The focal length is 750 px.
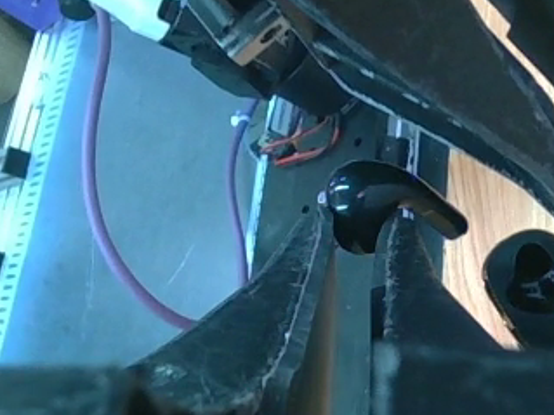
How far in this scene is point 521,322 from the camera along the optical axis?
0.521 ft

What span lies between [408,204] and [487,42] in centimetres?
4.3

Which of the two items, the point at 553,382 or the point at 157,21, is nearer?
the point at 553,382

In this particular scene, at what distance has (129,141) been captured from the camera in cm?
70.2

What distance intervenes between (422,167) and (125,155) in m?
0.34

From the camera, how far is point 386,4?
0.10m

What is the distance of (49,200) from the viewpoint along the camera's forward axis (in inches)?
30.60

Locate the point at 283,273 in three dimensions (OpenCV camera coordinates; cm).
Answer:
(0.1, 0.9, 11.0)

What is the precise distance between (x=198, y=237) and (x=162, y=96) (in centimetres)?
16.7

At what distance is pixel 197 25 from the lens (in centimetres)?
39.1

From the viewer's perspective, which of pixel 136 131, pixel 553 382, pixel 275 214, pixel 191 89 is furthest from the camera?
pixel 136 131

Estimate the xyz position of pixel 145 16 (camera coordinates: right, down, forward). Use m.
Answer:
(-0.067, -0.099, 0.388)

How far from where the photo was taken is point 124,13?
15.45 inches

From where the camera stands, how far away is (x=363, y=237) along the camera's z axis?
127 millimetres

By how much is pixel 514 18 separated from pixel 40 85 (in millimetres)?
814

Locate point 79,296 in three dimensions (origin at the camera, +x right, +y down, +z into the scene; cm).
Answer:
(-16.7, 7.5, 68.1)

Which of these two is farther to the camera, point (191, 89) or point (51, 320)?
point (51, 320)

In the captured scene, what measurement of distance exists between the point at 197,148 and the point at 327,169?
0.16m

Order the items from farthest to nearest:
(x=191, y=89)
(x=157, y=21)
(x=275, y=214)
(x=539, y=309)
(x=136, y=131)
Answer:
(x=136, y=131) → (x=191, y=89) → (x=275, y=214) → (x=157, y=21) → (x=539, y=309)

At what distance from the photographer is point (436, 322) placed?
0.290 ft

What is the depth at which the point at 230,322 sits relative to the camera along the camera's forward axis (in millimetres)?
94

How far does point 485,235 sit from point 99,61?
244mm

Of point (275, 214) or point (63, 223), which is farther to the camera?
point (63, 223)
